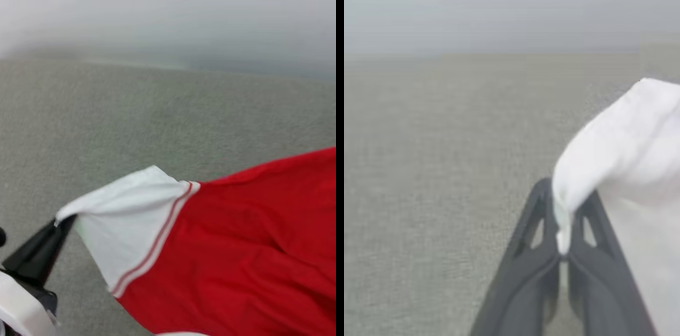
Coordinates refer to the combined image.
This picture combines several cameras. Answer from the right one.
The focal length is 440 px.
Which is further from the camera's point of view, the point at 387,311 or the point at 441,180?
the point at 441,180

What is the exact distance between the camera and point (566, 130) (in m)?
0.39

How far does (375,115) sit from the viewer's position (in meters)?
0.40

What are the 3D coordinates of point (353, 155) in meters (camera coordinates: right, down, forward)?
(-0.123, -0.010, 0.364)

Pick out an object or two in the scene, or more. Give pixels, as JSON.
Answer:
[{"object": "white sleeve", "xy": [663, 146]}]

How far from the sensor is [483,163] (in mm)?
356

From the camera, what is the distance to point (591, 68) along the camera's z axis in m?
0.47

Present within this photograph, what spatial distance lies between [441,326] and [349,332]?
0.05 meters

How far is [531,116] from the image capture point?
0.40 meters

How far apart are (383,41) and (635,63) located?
1.231ft

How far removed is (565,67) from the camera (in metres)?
0.47

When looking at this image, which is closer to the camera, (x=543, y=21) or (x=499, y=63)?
(x=499, y=63)

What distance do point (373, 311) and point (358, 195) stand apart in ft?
0.31

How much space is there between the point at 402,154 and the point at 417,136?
0.02m

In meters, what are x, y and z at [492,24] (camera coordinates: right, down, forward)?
(-0.028, -0.217, 0.663)

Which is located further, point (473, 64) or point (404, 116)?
point (473, 64)

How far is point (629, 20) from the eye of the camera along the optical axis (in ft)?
2.26

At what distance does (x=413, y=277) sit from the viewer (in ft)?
0.94
